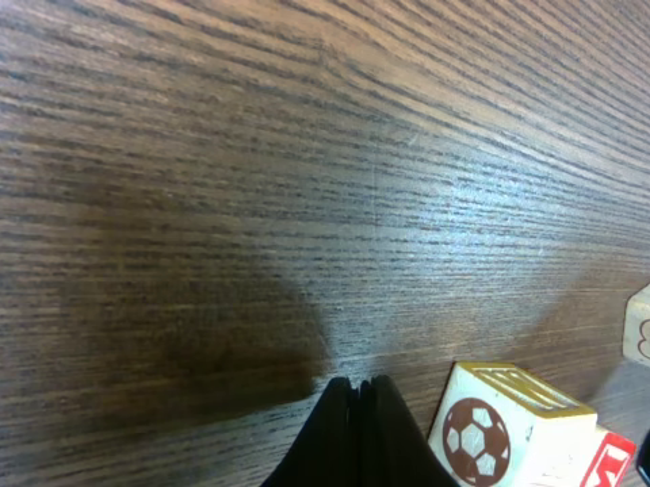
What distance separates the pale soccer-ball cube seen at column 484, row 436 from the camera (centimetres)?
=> About 10.9 cm.
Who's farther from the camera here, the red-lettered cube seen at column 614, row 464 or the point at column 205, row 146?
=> The red-lettered cube seen at column 614, row 464, by depth.
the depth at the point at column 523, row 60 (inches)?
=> Roughly 4.2 in.
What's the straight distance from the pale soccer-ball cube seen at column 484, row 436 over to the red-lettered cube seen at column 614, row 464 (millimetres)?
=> Looks like 50 mm.
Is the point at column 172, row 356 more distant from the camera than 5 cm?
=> yes
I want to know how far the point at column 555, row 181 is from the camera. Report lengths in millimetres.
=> Approximately 125 mm.
